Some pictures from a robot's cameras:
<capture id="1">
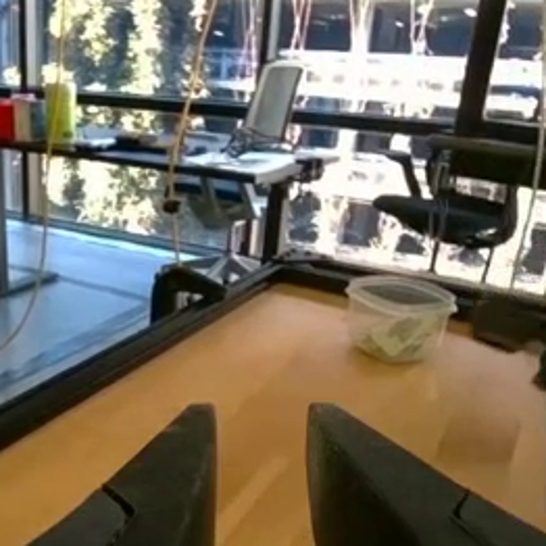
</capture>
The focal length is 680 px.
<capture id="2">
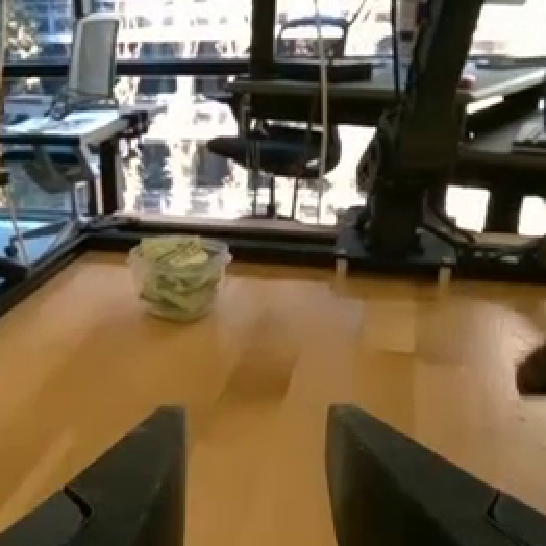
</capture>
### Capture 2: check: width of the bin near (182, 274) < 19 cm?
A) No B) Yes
B)

